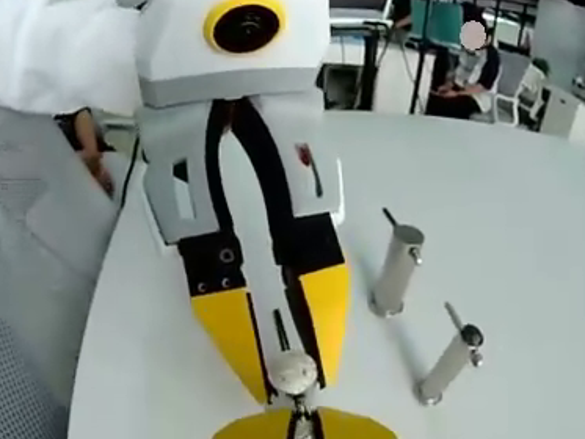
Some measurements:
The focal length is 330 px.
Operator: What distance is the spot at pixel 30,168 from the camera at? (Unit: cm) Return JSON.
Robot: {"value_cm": 21.9}
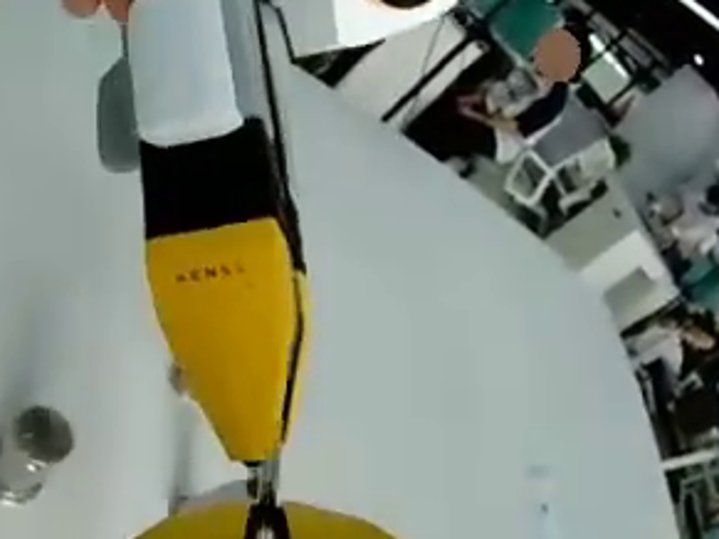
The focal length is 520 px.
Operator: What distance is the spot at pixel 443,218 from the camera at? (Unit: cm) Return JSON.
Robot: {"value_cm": 62.5}
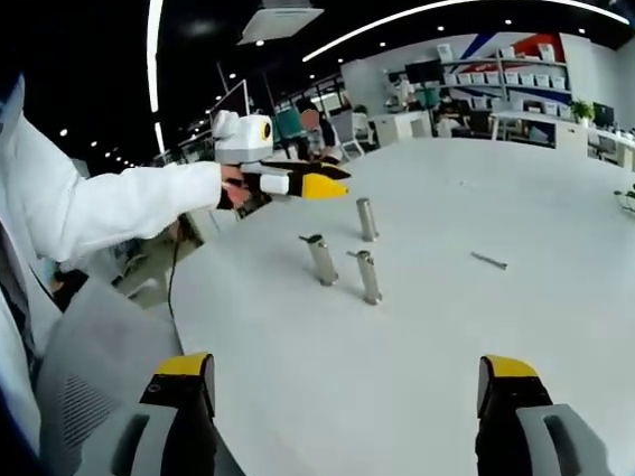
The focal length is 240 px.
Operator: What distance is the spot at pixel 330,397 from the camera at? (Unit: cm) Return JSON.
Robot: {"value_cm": 16.6}
